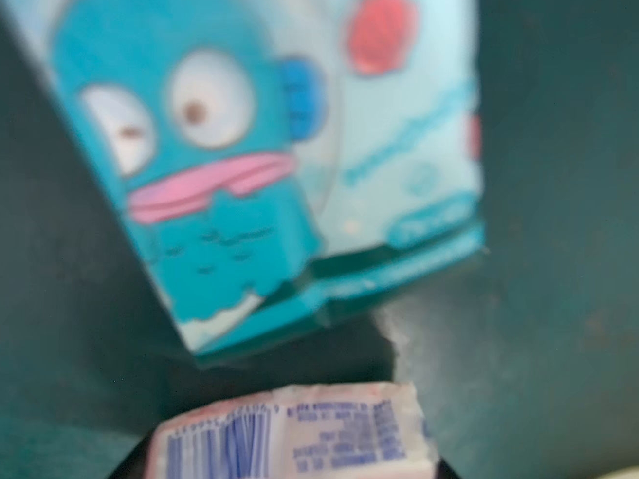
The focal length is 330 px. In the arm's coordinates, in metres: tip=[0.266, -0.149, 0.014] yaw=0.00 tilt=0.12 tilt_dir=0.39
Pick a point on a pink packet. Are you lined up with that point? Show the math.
Pink packet: at (291, 475)
Spot straight below the gripper: (283, 432)
Offset right in the picture ≈ -0.001 m
Offset up in the picture ≈ 0.019 m, after correcting for the viewing angle (in raw pixels, the point is below the landing spot)
Picture right, in the arm's axes = (cos(yaw), sin(yaw)) = (cos(0.00), sin(0.00)) = (1.000, 0.000)
Picture up, in the arm's axes = (-sin(yaw), cos(yaw)) = (0.000, 1.000)
Move = offset right × picture right + offset up × picture up = -0.001 × (1.000, 0.000) + 0.019 × (0.000, 1.000) = (-0.001, 0.019) m
Goal = tip + move = (0.266, -0.149) + (-0.001, 0.019) = (0.265, -0.130) m
Length of the move = √((-0.001)² + 0.019²) = 0.019 m
Lined up (within 0.02 m)? 0.019 < 0.02, so yes
